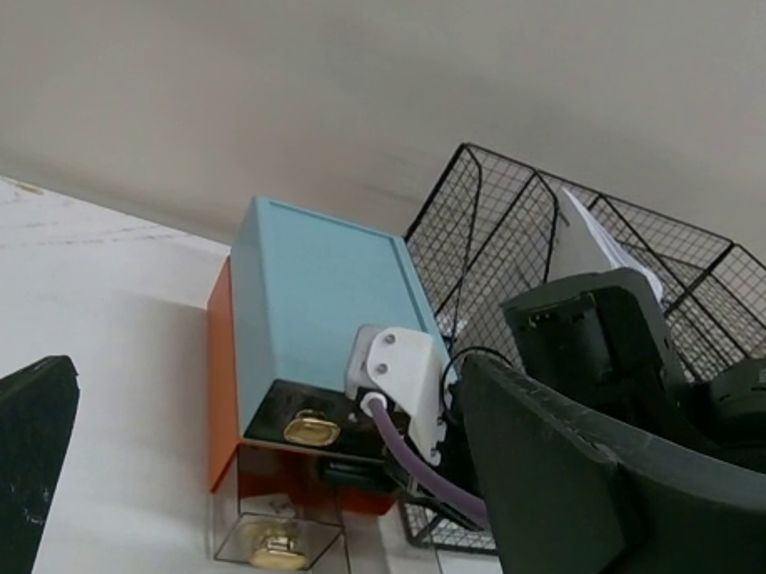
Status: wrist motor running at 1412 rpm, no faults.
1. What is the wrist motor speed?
1412 rpm
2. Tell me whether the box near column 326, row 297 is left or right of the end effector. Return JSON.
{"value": "right"}
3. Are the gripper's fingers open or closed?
They're open
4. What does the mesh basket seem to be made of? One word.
Metal
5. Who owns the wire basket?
I can't tell from the photo who owns it.
